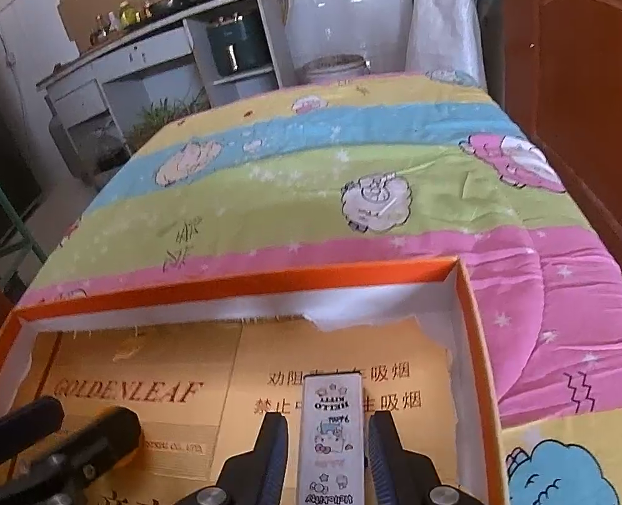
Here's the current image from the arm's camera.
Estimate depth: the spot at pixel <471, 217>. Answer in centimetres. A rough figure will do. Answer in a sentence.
Relative to the camera, the spot at pixel <471, 217> sits at a depth of 23 centimetres.
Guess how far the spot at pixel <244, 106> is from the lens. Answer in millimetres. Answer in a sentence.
The distance from the camera to the spot at pixel <244, 106> is 538 millimetres.
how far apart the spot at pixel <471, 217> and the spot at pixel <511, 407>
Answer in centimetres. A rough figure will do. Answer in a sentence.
As the crow flies, the spot at pixel <471, 217> to the spot at pixel <511, 407> is 13 centimetres.
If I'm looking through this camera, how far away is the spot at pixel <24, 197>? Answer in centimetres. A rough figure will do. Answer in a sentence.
The spot at pixel <24, 197> sits 215 centimetres from the camera.
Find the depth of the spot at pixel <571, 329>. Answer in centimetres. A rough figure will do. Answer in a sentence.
The depth of the spot at pixel <571, 329> is 15 centimetres.
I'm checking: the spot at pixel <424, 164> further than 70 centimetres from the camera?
No
